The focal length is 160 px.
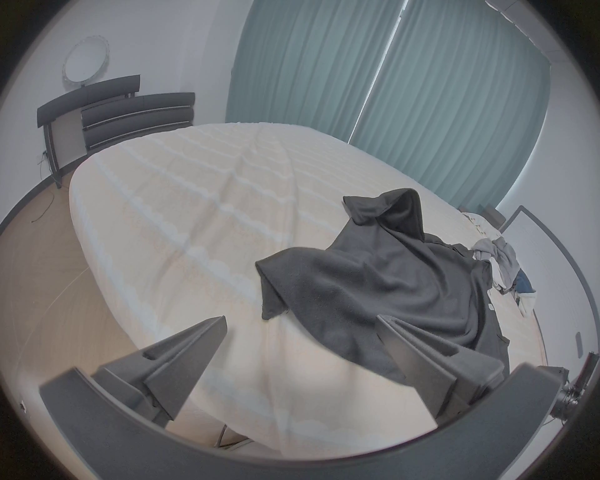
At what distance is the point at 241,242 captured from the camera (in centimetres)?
17.0

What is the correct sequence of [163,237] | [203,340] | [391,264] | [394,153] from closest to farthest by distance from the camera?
[203,340] → [163,237] → [391,264] → [394,153]

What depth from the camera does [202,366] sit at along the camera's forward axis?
6.2cm

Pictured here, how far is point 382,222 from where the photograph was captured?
0.280m

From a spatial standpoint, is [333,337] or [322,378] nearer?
[322,378]

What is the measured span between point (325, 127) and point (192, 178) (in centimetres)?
159.7

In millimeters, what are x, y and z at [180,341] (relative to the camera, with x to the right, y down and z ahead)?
(-56, 47, 57)

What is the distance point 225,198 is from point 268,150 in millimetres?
265

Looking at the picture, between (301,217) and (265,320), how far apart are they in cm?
15.1

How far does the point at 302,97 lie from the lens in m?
1.284

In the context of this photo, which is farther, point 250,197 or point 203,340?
point 250,197

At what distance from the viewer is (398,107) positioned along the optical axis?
3.321 ft

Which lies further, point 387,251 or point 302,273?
point 387,251

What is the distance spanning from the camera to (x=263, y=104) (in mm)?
1469

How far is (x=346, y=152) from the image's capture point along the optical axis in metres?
0.766

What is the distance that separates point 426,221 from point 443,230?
0.100 m

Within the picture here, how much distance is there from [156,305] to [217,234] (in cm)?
9.3

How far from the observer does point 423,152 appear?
1.131 metres

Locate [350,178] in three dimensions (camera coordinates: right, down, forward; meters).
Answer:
(0.145, -0.175, 0.437)

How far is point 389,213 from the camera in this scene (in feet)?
0.871

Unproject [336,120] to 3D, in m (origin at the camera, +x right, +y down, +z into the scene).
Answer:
(0.346, -1.143, 1.307)

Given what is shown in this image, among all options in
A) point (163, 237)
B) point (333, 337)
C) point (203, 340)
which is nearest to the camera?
point (203, 340)

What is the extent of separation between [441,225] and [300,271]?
61.2cm
